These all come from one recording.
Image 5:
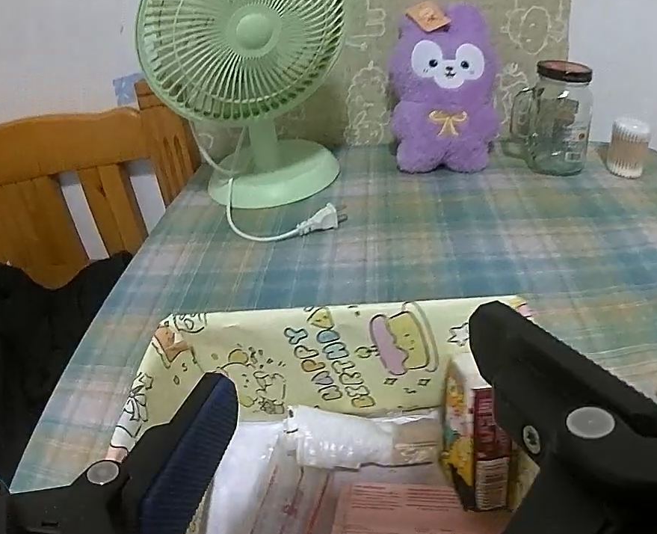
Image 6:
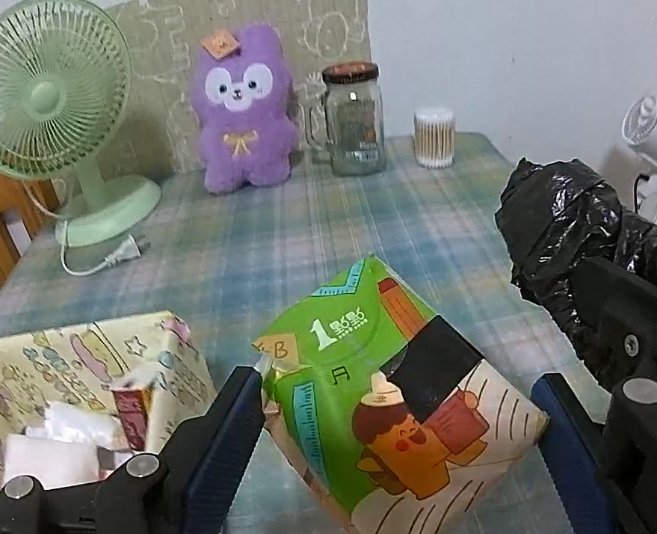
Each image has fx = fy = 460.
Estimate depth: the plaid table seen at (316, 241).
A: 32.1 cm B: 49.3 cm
B
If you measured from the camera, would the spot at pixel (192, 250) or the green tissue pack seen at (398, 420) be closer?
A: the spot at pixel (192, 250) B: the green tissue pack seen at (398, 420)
B
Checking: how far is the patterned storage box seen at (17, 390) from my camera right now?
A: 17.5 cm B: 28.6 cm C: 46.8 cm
B
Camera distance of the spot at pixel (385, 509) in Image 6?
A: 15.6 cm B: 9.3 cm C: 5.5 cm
B
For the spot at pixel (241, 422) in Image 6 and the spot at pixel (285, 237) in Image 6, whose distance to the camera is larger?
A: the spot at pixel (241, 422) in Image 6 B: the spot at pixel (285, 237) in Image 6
B
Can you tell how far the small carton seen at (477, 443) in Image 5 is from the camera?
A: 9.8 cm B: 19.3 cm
B
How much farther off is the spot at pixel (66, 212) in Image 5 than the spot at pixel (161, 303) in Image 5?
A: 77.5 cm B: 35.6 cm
B
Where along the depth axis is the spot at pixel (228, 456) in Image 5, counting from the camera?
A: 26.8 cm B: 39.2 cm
A
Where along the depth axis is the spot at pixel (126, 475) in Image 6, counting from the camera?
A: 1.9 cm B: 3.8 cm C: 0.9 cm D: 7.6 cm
D
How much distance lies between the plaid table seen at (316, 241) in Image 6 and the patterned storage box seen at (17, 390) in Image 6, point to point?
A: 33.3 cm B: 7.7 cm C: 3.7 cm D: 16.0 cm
A
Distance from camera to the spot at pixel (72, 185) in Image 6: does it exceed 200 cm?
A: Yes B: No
B
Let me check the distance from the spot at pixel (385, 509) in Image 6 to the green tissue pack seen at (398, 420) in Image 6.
2.2 cm
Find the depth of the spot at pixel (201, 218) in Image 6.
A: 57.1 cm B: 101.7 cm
A
